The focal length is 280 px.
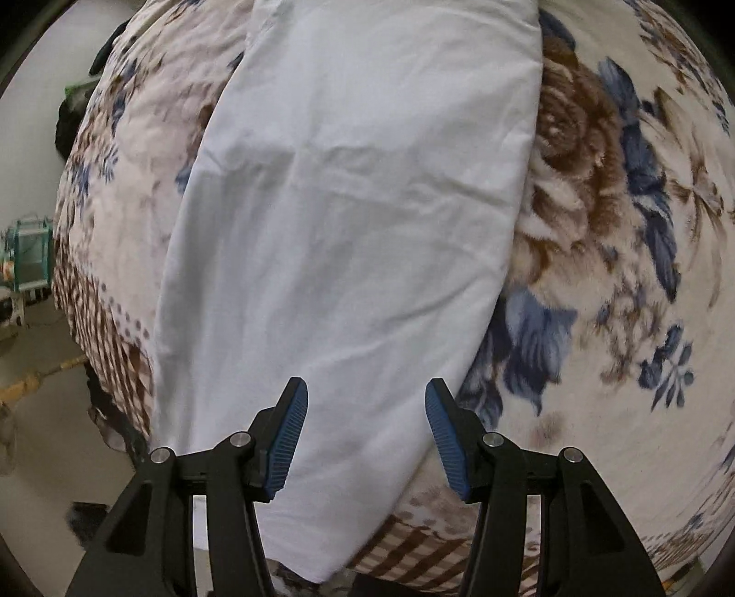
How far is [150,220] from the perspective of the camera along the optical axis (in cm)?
20.8

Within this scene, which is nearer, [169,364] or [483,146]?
[483,146]

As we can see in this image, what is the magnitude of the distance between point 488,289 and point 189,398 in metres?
0.25

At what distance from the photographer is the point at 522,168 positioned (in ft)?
0.39

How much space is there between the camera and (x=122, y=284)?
0.757 feet

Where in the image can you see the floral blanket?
(619, 229)

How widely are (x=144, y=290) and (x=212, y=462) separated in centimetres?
24.1

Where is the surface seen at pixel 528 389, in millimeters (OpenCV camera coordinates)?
(91, 43, 135)

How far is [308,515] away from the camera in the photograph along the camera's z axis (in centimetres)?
19.3

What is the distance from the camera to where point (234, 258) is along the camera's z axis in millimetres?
180

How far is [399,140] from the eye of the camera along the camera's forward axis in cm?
13.3

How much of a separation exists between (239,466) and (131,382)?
32.0 centimetres

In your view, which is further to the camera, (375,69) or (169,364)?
(169,364)

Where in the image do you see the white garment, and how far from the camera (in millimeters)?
(348, 206), 151 millimeters

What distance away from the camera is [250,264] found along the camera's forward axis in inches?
6.95

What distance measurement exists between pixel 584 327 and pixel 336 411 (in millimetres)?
154

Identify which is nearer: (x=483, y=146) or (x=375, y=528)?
(x=483, y=146)

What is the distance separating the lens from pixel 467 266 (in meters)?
0.14

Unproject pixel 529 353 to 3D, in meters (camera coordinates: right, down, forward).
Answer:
(0.089, 0.022, 0.133)
